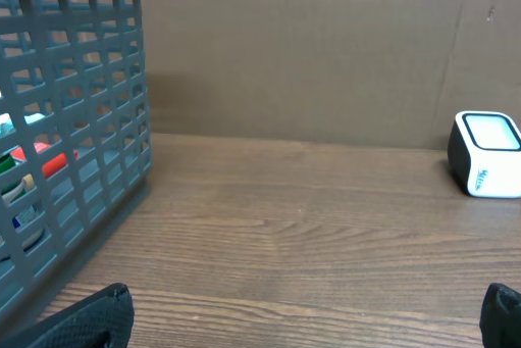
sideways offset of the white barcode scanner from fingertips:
252 mm to the right.
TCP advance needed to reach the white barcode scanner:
337 mm.
